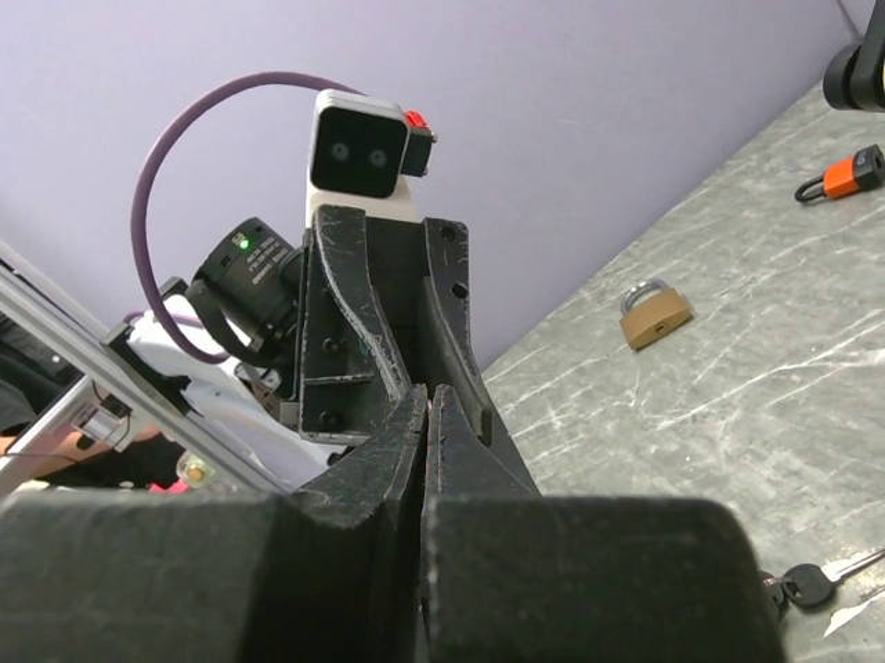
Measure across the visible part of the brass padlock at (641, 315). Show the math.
Physical size ≈ 6.7 cm
Edge pixels: (621, 327), (680, 294)
Size in pixels = √((680 − 621)² + (327 − 294)²) = 68 px
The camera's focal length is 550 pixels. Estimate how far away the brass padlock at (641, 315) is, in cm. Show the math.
Depth = focal length × physical size ÷ size in pixels = 550 × 6.7 ÷ 68 = 54.2 cm
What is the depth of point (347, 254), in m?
0.22
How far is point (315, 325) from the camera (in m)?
0.22
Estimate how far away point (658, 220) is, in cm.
73.0
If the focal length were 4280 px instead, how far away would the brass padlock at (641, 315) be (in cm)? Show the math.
Depth = focal length × physical size ÷ size in pixels = 4280 × 6.7 ÷ 68 = 421.7 cm
